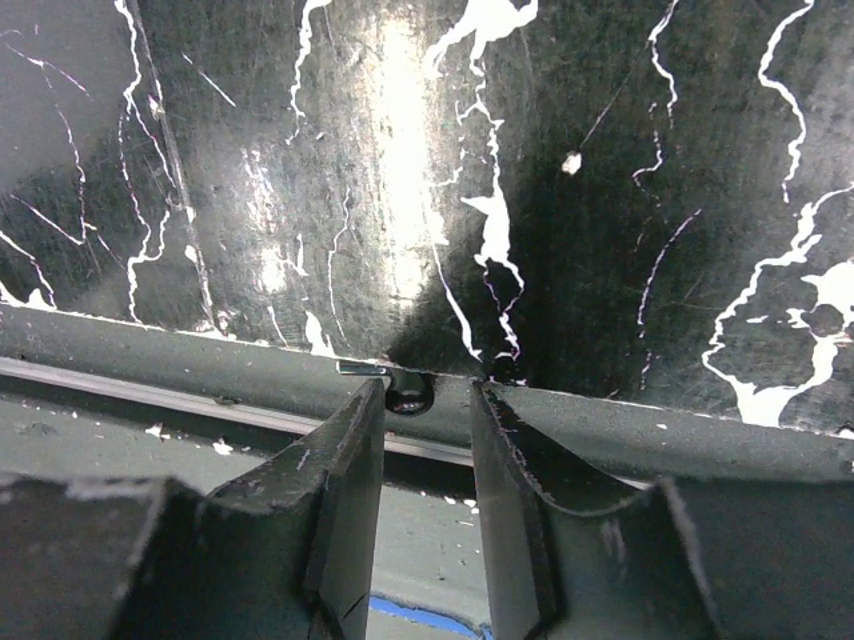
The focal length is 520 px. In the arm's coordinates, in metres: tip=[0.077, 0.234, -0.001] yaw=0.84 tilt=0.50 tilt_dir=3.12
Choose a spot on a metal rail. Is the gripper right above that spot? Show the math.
Metal rail: pixel (174, 399)
Spot straight below the gripper: (425, 393)
Error right in the picture ~ -0.098 m
Error up in the picture ~ -0.024 m
Picture right, in the arm's axes = (cos(yaw), sin(yaw)) = (cos(0.84), sin(0.84)) = (0.667, 0.745)
Picture up, in the arm's axes = (-sin(yaw), cos(yaw)) = (-0.745, 0.667)
Move = error right * picture right + error up * picture up = -0.098 * (0.667, 0.745) + (-0.024) * (-0.745, 0.667) = (-0.047, -0.089) m
New position = tip + move = (0.077, 0.234) + (-0.047, -0.089) = (0.030, 0.145) m
Length of the move = sqrt((-0.047)**2 + (-0.089)**2) = 0.101 m
Lined up (within 0.02 m)? 0.101 >= 0.02, so no
